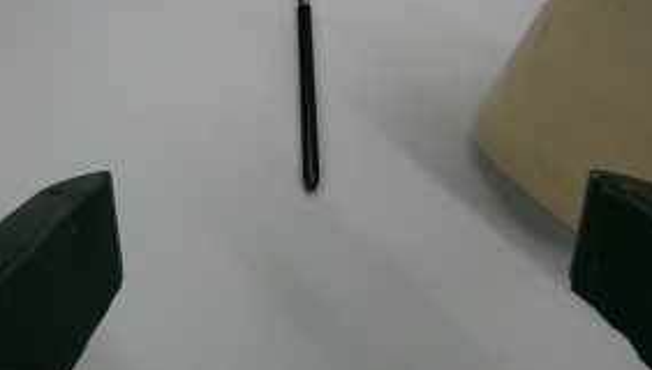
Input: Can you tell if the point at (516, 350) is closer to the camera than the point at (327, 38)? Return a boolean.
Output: true
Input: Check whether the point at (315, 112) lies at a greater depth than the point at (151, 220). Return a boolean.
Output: true
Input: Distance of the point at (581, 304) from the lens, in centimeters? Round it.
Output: 19 centimeters
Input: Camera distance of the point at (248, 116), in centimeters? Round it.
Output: 22 centimeters
